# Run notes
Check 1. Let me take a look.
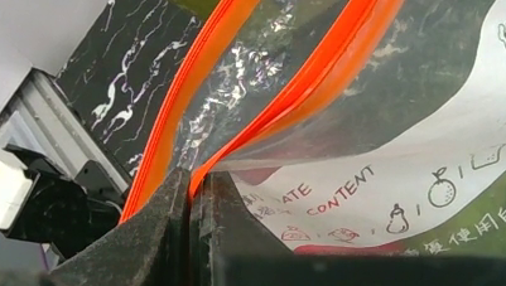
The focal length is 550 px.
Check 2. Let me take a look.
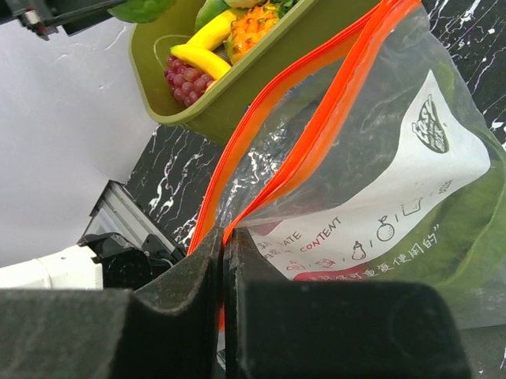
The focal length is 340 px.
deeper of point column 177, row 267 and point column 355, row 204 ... point column 355, row 204
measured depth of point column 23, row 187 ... 0.64 metres
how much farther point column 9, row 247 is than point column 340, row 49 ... 0.51 metres
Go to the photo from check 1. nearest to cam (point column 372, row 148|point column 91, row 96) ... point column 372, row 148
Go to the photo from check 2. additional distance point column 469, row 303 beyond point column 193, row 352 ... 0.24 metres
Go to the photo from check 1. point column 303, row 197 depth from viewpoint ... 0.16 metres
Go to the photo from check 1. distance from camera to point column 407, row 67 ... 0.14 metres
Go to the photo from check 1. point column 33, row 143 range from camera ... 0.71 metres
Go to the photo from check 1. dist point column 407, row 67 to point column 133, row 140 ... 0.49 metres
